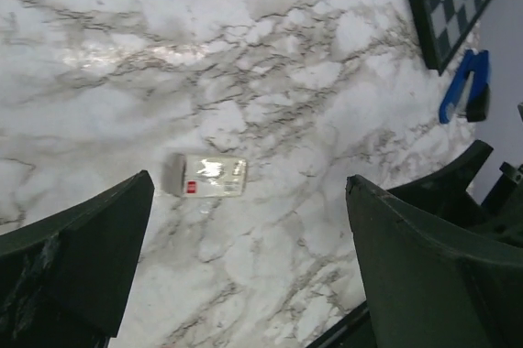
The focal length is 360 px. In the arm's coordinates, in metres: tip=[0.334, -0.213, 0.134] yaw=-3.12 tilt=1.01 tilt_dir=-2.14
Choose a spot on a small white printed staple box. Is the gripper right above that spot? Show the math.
Small white printed staple box: at (198, 176)
Going straight down, the gripper lands at: (133, 152)
Error right in the image ≈ 0.042 m
Error up in the image ≈ -0.020 m
Image right, in the arm's axes = (cos(yaw), sin(yaw)) = (cos(-3.12), sin(-3.12)) = (-1.000, -0.022)
Image up, in the arm's axes = (-sin(yaw), cos(yaw)) = (0.022, -1.000)
Move = error right * image right + error up * image up = 0.042 * (-1.000, -0.022) + (-0.020) * (0.022, -1.000) = (-0.042, 0.019) m
New position = tip + move = (0.334, -0.213) + (-0.042, 0.019) = (0.292, -0.194) m
Distance to move = sqrt((-0.042)^2 + 0.019^2) = 0.046 m
Lined up (within 0.02 m)? 0.046 >= 0.02, so no
